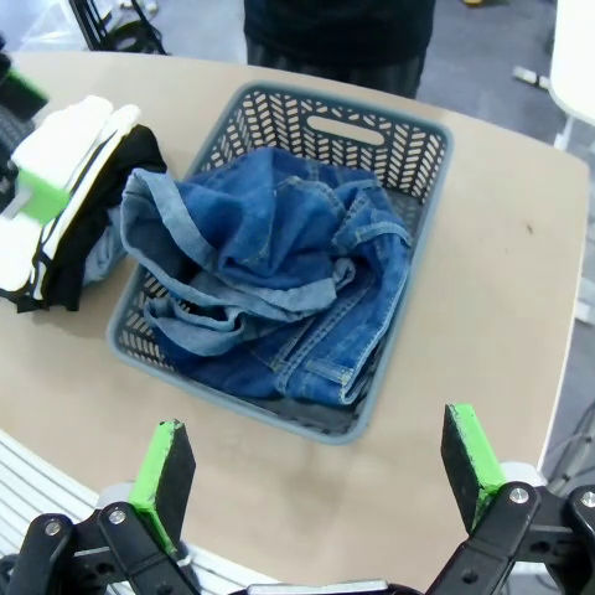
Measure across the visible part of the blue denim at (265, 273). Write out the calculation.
Real size ≈ 20.6 cm
Opposite edges: (140, 263), (404, 285)
Size in pixels = √((404 − 140)² + (285 − 263)²) = 265 px
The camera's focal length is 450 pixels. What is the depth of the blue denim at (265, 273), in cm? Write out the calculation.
Distance from the camera = focal length × real size ÷ size in pixels = 450 × 20.6 ÷ 265 = 35.0 cm
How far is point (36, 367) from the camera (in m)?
0.46
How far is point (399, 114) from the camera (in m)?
0.40
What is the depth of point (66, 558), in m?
0.07
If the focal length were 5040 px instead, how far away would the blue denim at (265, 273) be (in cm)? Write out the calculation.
Distance from the camera = focal length × real size ÷ size in pixels = 5040 × 20.6 ÷ 265 = 391.8 cm
